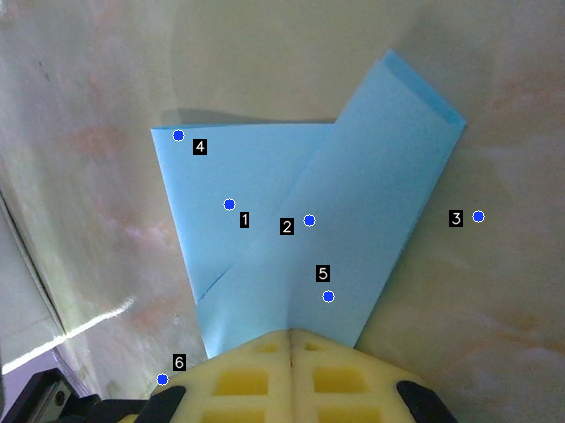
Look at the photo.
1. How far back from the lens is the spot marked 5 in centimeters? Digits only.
7.7
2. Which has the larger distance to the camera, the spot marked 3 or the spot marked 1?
spot marked 1
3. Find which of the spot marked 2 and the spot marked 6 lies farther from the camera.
spot marked 6
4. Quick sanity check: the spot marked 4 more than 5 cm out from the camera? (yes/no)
yes
